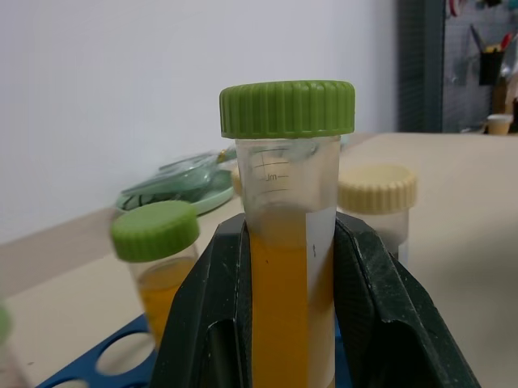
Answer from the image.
The real-world width of the pale green screw cap at (x=157, y=230) is close to thirty-four millimetres.
From the lens, the pale green screw cap at (x=157, y=230) is about one hundred nineteen millimetres away.
